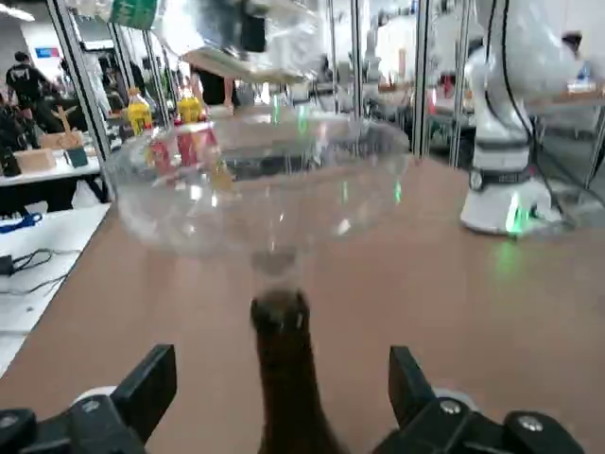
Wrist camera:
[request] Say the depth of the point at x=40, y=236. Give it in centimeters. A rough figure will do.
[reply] approx. 107 centimeters
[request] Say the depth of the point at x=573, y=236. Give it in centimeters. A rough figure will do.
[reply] approx. 79 centimeters
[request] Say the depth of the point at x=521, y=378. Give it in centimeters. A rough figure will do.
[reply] approx. 47 centimeters
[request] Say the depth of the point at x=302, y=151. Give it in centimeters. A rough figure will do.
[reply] approx. 31 centimeters
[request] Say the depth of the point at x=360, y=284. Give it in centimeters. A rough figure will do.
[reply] approx. 70 centimeters
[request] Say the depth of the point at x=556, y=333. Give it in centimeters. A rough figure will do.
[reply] approx. 54 centimeters
